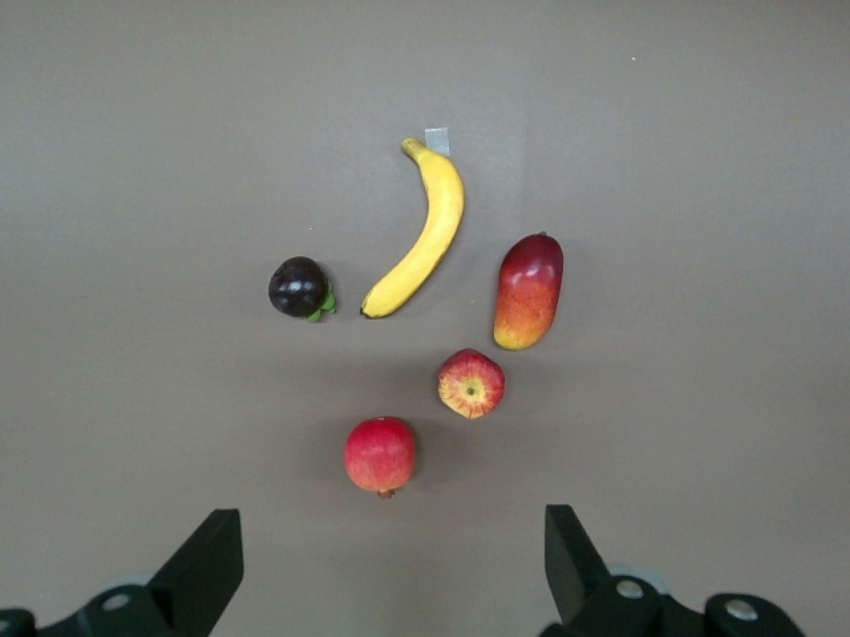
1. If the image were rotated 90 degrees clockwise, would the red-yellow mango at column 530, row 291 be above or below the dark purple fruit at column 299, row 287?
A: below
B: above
A: below
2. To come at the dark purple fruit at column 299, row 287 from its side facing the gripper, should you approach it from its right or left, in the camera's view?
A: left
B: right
B: right
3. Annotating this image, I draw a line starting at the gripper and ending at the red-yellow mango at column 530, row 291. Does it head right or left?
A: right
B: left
A: right
